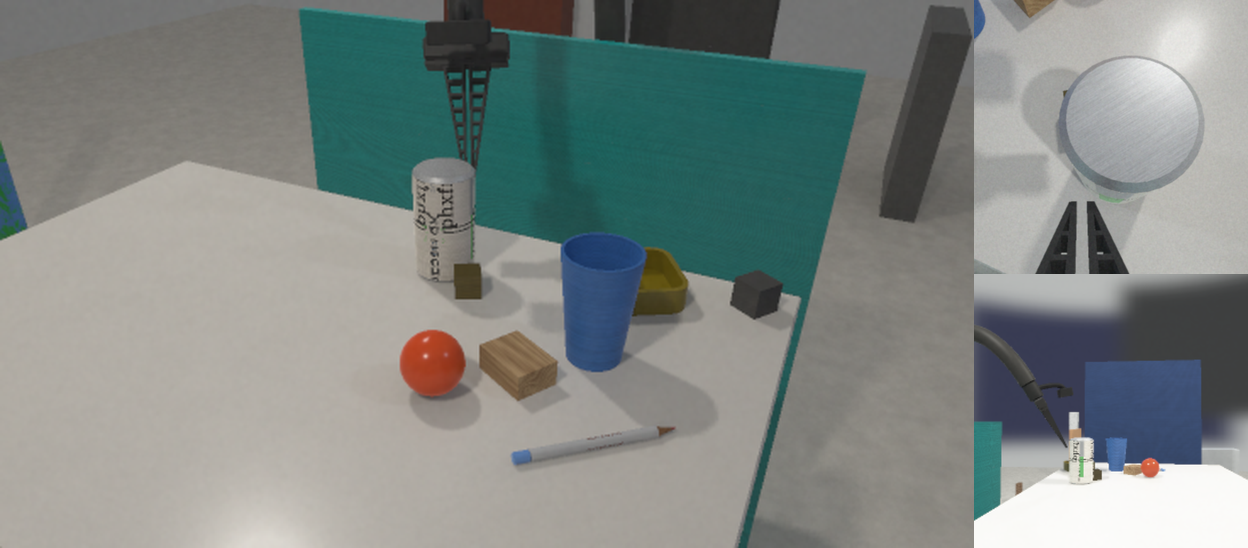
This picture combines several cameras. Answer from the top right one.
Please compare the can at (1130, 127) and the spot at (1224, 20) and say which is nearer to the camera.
The can at (1130, 127).
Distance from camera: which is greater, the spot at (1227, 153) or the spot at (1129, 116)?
The spot at (1227, 153).
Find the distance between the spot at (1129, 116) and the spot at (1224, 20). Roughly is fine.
22 centimetres.
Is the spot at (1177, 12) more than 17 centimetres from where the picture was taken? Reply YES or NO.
YES.
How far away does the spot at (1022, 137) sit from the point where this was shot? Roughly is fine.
24 centimetres.
